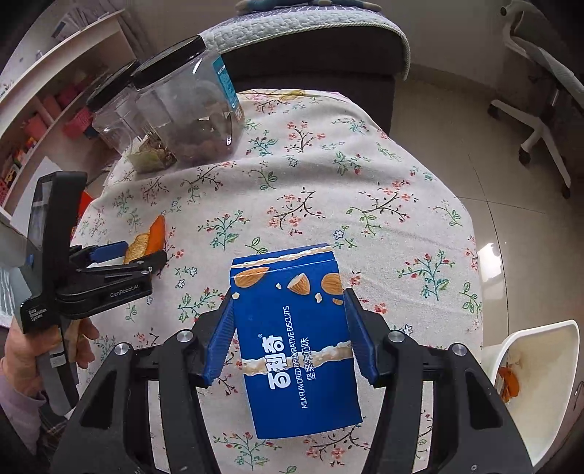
Input: Guess how far the blue biscuit box at (295, 339) is from the lens. (Unit: centimeters) Answer in a sentence.
Output: I'd estimate 9.5 cm.
Input: distance from camera to pixel (154, 310)? (Unit: centimeters) Answer in a sentence.
Output: That's 19.2 cm.
Input: Distance of pixel (419, 359) from the lens? (Unit: centimeters) Tell me briefly.
Output: 6.0 cm or so.
Input: Which one is less deep in the scene, pixel (408, 198) or pixel (325, 290)? Answer in a sentence.
Output: Pixel (325, 290) is nearer the lens.
Input: Now determine: pixel (126, 208) or pixel (423, 65), which is farther from the camera? Answer in a sentence.
Output: Pixel (423, 65) lies farther out.
